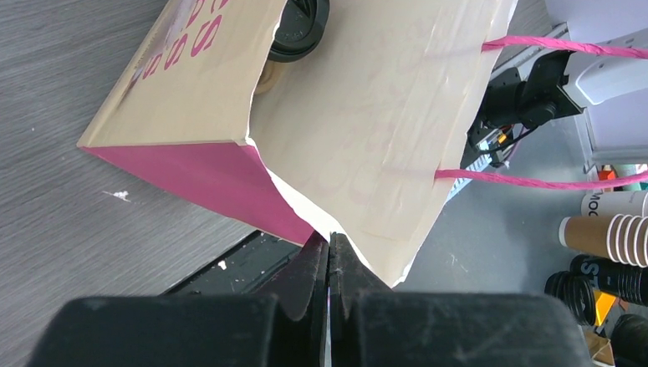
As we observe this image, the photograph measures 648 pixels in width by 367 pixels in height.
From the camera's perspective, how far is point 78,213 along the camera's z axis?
1.038 ft

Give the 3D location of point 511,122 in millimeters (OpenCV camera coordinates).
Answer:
(285, -93, 542)

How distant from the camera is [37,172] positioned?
0.990 feet

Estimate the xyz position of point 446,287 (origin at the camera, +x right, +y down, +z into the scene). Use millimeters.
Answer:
(192, 163, 554)

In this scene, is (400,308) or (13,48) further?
(13,48)

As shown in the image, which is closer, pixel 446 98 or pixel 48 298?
pixel 446 98

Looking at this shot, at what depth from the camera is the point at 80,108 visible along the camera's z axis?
316 millimetres

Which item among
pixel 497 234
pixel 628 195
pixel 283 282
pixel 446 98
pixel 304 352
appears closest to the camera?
pixel 304 352

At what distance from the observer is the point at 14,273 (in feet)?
0.970

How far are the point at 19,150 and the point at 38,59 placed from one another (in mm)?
76

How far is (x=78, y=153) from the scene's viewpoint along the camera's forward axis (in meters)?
0.316

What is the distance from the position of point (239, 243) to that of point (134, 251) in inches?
3.97

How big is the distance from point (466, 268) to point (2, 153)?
0.589 m

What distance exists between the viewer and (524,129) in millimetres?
630

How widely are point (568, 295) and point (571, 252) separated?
116 mm

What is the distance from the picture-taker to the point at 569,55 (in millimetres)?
449

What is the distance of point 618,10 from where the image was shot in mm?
640
